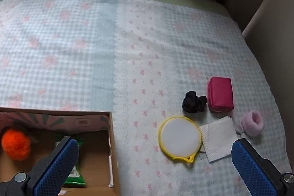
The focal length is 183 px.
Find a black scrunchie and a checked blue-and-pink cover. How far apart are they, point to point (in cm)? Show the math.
Black scrunchie: pixel (193, 102), depth ≈ 45.4 cm
Checked blue-and-pink cover: pixel (67, 54), depth ≈ 49.7 cm
Difference in the image plane ≈ 38.7 cm
Depth difference = 49.7 - 45.4 = 4.3 cm
Distance = √(difference in the image plane² + depth difference²) = √(38.7² + 4.3²) = 38.9 cm
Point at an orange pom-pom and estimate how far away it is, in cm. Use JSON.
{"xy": [16, 144], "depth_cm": 28.7}
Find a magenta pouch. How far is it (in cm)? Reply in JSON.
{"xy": [220, 94], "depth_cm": 48.5}
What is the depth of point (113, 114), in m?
0.446
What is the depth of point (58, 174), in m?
0.080
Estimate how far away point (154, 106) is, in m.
0.477
